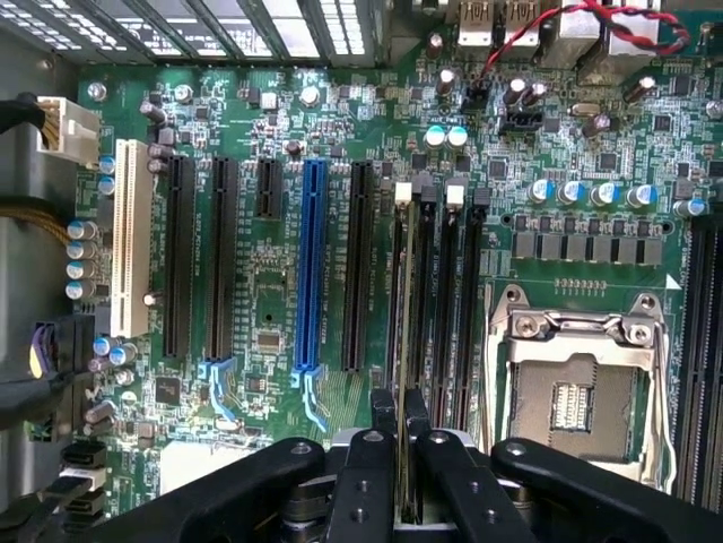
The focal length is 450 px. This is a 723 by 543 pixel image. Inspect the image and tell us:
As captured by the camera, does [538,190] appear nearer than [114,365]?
Yes

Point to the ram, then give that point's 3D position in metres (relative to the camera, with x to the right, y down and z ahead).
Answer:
(401,307), at (0.018, 0.013, 0.192)

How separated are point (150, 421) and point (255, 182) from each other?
123 mm

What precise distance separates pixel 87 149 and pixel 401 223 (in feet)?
0.472

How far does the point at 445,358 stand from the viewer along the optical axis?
19.2 cm

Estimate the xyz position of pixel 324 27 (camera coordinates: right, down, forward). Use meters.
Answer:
(-0.013, -0.091, 0.161)

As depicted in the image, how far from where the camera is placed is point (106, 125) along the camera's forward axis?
0.668 ft

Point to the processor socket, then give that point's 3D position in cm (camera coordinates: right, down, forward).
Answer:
(562, 396), at (8.6, 5.1, 18.9)

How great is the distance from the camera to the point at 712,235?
18.1 cm

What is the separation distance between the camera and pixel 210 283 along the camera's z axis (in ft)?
0.642

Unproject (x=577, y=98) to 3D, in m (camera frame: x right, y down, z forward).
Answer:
(0.092, -0.075, 0.187)

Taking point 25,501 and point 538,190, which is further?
point 25,501

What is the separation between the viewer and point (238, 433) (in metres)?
0.205

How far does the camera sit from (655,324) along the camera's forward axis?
0.602 feet

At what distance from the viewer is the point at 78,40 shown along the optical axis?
7.15 inches

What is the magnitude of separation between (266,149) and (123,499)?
17.9cm

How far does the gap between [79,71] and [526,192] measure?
21.0 cm

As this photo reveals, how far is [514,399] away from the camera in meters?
0.191
